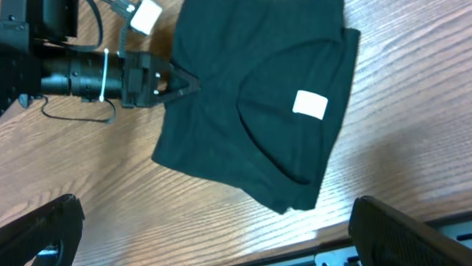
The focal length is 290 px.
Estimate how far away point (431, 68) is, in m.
0.310
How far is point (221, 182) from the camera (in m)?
0.403
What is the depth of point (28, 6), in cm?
27.7
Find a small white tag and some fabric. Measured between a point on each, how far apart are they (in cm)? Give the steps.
Small white tag: at (310, 104), depth ≈ 34.7 cm
Fabric: at (265, 48), depth ≈ 35.3 cm
Offset across the image ≈ 8.7 cm
Depth offset = 35.3 − 34.7 = 0.6 cm
Straight-line distance = √(offset across the image² + depth offset²) = √(8.7² + 0.6²) = 8.7 cm
